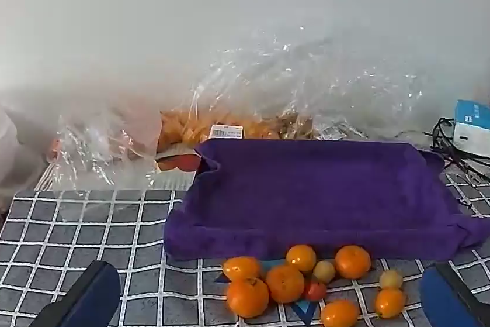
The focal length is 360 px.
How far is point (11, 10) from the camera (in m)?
0.532
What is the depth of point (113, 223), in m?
0.438
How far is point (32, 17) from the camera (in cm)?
55.0
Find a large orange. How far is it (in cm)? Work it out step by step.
Position in the image: (284, 281)
Endpoints: (279, 265), (293, 302)
Span in pixels = sqrt((293 - 279)^2 + (302 - 265)^2) = 40 px
True span: about 4.0 cm
Distance = focal length * true span / span in pixels = 360 * 4.0 / 40 = 36.0 cm
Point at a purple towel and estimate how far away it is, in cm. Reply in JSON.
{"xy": [259, 197], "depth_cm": 49.2}
